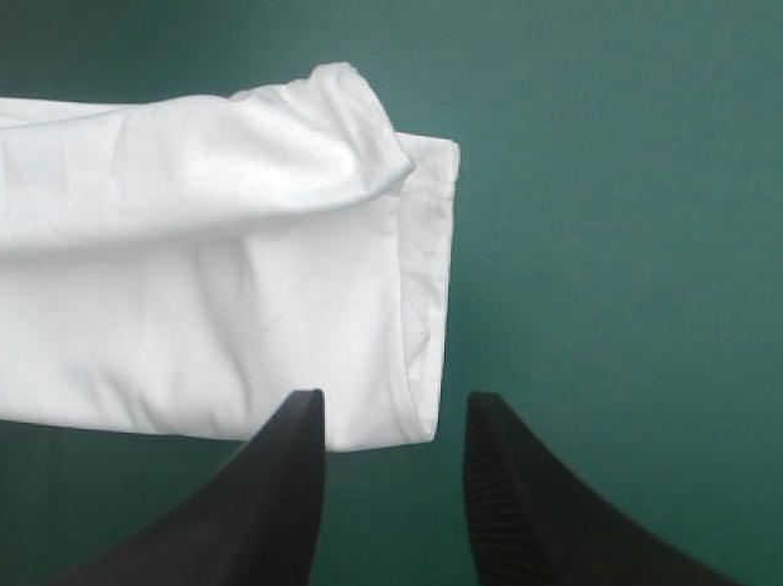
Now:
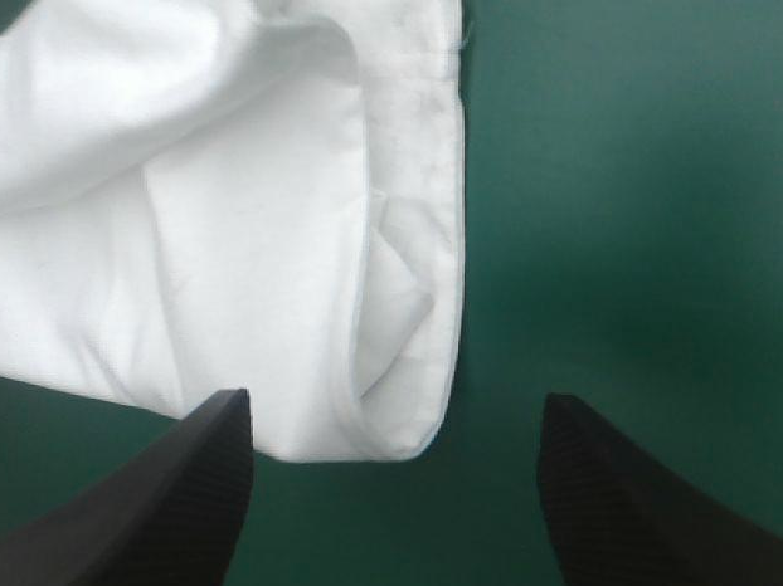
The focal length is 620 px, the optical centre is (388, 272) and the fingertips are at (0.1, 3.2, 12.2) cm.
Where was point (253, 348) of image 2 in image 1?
[320, 370]
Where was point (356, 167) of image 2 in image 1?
[392, 249]
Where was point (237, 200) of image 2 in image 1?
[311, 265]
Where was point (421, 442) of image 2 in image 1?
[431, 431]
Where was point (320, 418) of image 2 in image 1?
[379, 414]
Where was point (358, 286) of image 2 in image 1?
[401, 326]
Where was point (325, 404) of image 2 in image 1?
[385, 403]
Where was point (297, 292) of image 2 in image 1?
[354, 330]
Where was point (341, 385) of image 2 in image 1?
[401, 389]
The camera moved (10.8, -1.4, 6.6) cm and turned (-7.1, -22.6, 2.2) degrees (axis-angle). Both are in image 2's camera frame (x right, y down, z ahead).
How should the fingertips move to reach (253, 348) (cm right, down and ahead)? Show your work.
In image 1: (320, 370)
Lens distortion: small
Without the rotation = (320, 370) rotated by (7.1, 22.6, -2.2) degrees = (572, 291)
Parallax in x = 572 - 253 = 319 px
Pixels from centre = 572 - 388 = 184 px
Depth = (focal length * move right - pixels from centre * move ahead) / parallax = (620 * 10.8 - 184 * 6.6) / 319 = (6696 - 1214.4) / 319 = 5481.6 / 319 = 17.2 cm
Right of the camera = (x - centre x) * depth / focal length = (253 - 388) * 17.2 / 620 = -3.7 cm
Down from the camera = (y - centre y) * depth / focal length = (348 - 272) * 17.2 / 620 = 2.1 cm
Offset = (right, down, depth) - fingertips = (-3.7, 2.1, 17.2) - (0.1, 3.2, 12.2) = (-3.8, -1.1, 5.0) cm
If I closed now, would that point be between the fingertips? no
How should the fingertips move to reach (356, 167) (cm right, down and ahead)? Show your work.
In image 1: (392, 249)
Lens distortion: small
Without the rotation = (392, 249) rotated by (7.1, 22.6, -2.2) degrees = (650, 160)
Parallax in x = 650 - 356 = 294 px
Pixels from centre = 650 - 388 = 262 px
Depth = (focal length * move right - pixels from centre * move ahead) / parallax = (620 * 10.8 - 262 * 6.6) / 294 = (6696 - 1729.2) / 294 = 4966.8 / 294 = 16.9 cm
Right of the camera = (x - centre x) * depth / focal length = (356 - 388) * 16.9 / 620 = -0.9 cm
Down from the camera = (y - centre y) * depth / focal length = (167 - 272) * 16.9 / 620 = -2.9 cm
Offset = (right, down, depth) - fingertips = (-0.9, -2.9, 16.9) - (0.1, 3.2, 12.2) = (-1.0, -6.1, 4.7) cm
If I closed now, would that point be between the fingertips? no
